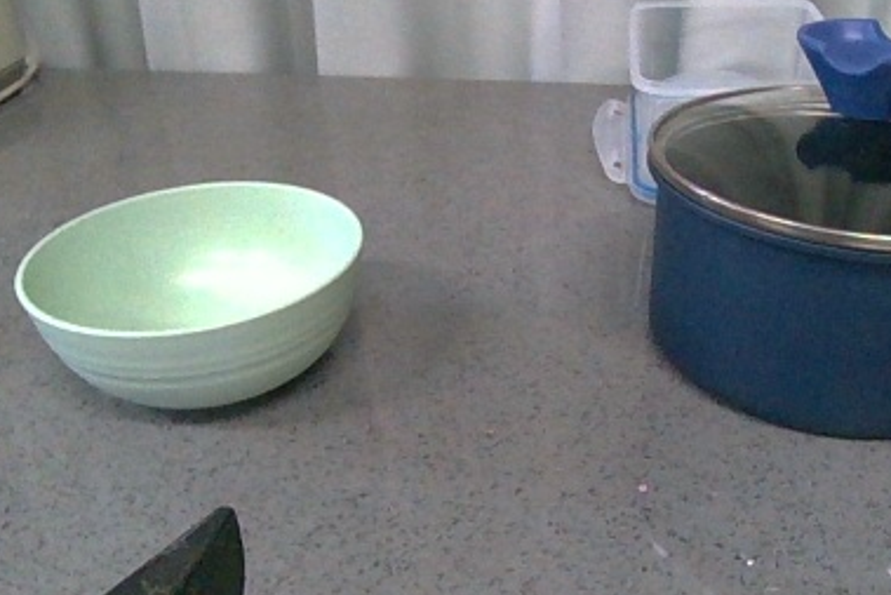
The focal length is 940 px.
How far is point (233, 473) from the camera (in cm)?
35.1
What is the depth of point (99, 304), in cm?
40.6
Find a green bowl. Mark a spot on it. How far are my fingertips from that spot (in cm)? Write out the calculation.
Where the fingertips would meet: pixel (605, 534), depth ~ 10.0 cm
Green bowl: pixel (196, 290), depth ~ 44.2 cm
Ahead = object depth - fingertip depth = 44.2 - 10.0 = 34.2 cm
Right of the fingertips ~ -16.7 cm
Down from the fingertips ~ -3.9 cm
Total distance = sqrt(ahead**2 + right**2 + down**2) = sqrt(34.2**2 + (-16.7)**2 + (-3.9)**2) = 38.3 cm
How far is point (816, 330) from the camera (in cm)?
34.6
